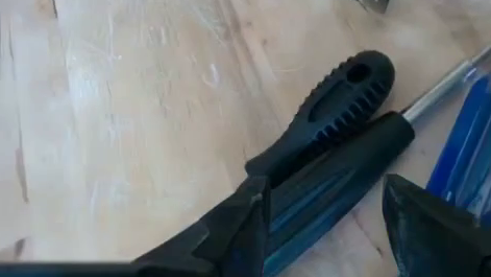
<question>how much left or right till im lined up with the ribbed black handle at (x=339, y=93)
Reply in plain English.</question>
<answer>Seen from the wrist camera, the ribbed black handle at (x=339, y=93) is offset from the fingertips by 0.9 cm to the right.</answer>
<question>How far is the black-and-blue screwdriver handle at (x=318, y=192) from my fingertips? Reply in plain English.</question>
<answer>Measured from the fingertips, the black-and-blue screwdriver handle at (x=318, y=192) is 3.2 cm away.</answer>
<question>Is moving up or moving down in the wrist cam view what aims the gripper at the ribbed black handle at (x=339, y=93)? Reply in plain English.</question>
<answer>To aim directly at the ribbed black handle at (x=339, y=93), the end effector must shift, in its own camera frame, up.</answer>
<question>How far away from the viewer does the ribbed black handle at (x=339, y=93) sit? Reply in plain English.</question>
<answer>The range from the camera to the ribbed black handle at (x=339, y=93) is 15.1 cm.</answer>
